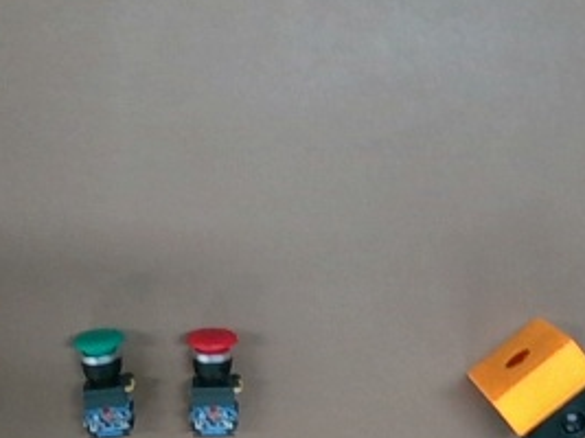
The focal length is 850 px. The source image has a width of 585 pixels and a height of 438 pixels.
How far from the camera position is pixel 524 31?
635 mm

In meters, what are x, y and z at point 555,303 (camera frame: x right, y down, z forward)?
(0.205, 0.067, 0.661)

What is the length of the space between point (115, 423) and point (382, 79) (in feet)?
1.062

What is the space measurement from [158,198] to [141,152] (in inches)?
1.42

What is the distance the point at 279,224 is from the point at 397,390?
0.162m

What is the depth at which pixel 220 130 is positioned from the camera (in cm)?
63.2

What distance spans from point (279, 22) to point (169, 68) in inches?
3.38

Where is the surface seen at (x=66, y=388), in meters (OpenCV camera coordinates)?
(-0.176, 0.132, 0.648)

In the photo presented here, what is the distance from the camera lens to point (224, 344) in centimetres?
62.1

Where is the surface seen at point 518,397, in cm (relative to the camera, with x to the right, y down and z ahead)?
(15.8, 12.6, 59.0)

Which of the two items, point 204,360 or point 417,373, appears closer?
point 204,360

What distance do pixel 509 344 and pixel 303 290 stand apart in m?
0.165

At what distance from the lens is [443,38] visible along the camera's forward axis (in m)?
0.633

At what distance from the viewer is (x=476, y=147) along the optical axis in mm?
644

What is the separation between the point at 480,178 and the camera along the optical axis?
0.646m

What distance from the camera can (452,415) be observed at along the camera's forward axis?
2.190 ft

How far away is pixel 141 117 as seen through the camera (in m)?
0.628

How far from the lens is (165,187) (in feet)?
2.083

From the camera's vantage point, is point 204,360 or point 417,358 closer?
point 204,360

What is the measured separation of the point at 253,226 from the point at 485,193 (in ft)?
0.582
